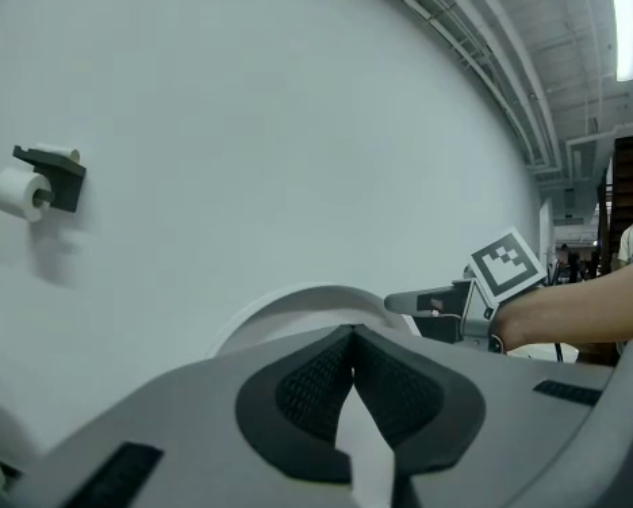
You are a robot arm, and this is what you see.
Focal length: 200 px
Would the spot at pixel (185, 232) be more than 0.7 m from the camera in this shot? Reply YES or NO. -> NO
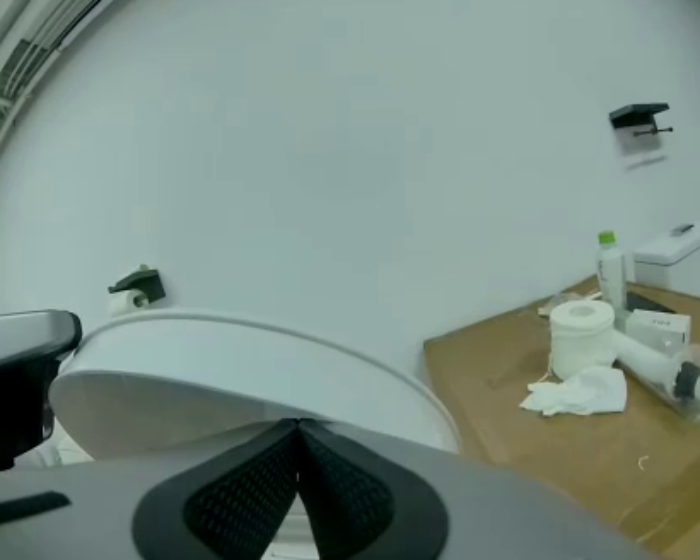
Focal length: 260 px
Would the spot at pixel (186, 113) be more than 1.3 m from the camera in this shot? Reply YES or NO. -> NO
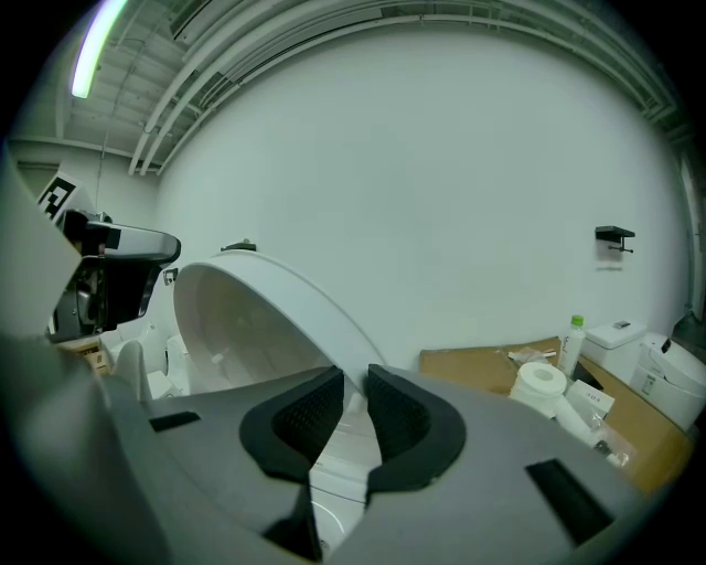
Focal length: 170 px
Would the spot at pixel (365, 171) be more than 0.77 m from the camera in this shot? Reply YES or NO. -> NO
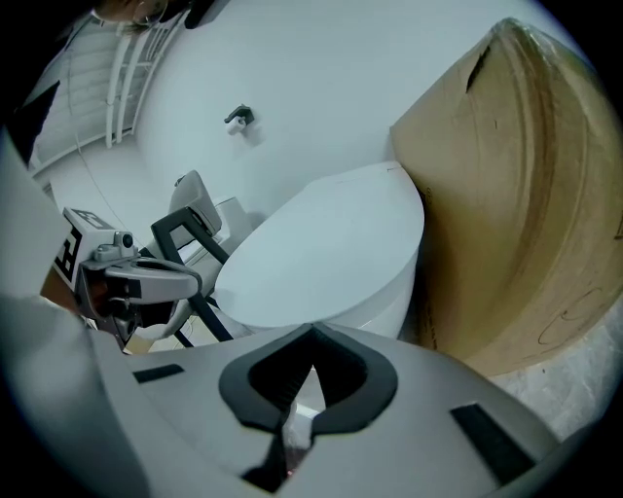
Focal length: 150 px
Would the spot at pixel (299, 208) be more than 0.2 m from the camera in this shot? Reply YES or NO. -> YES
